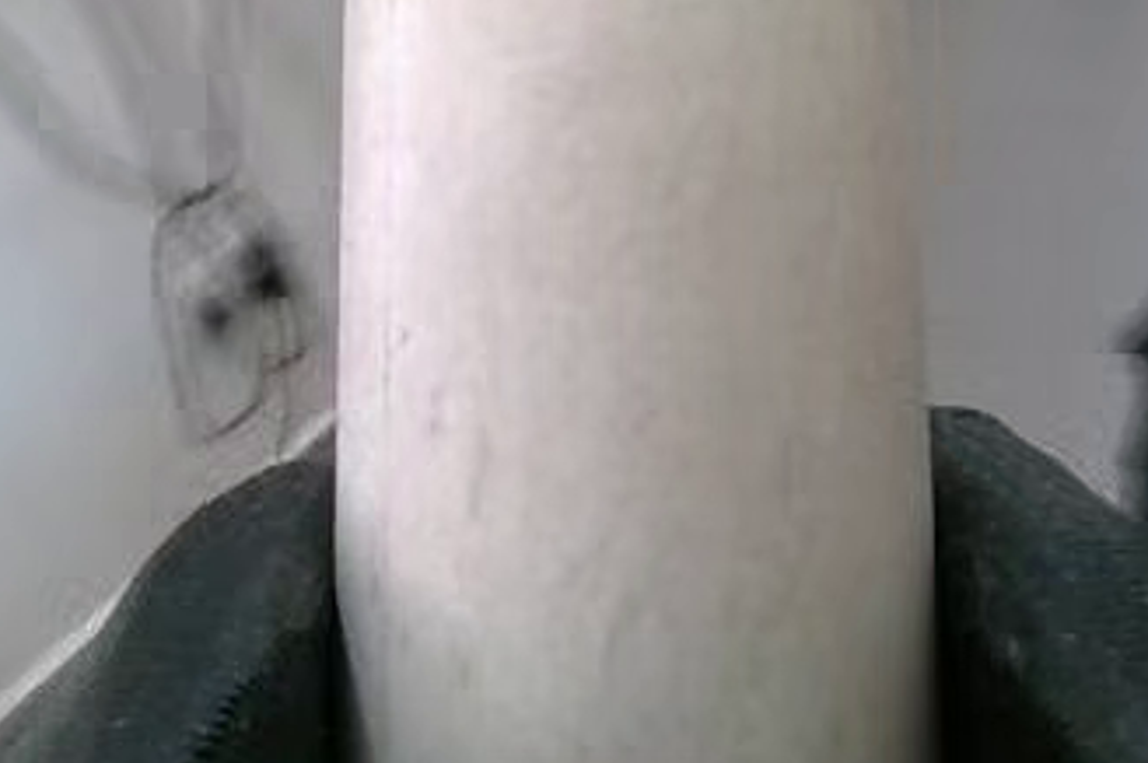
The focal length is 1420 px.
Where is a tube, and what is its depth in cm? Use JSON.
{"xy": [635, 320], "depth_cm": 6.9}
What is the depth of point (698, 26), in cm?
7.0
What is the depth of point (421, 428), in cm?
7.3
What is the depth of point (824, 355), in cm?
7.1
